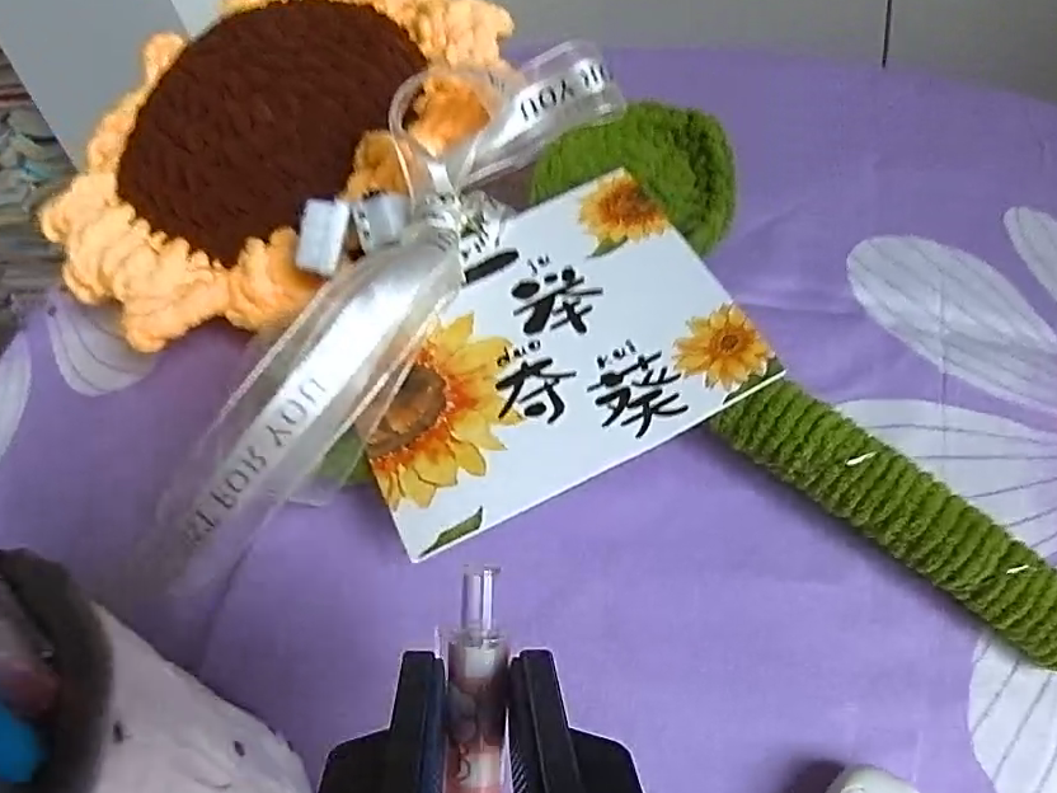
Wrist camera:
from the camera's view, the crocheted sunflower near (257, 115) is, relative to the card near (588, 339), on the left.
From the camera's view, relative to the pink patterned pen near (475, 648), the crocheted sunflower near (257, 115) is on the left.
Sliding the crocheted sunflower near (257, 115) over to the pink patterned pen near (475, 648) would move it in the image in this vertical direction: down.
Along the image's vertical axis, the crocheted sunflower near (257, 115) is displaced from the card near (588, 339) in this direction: up.
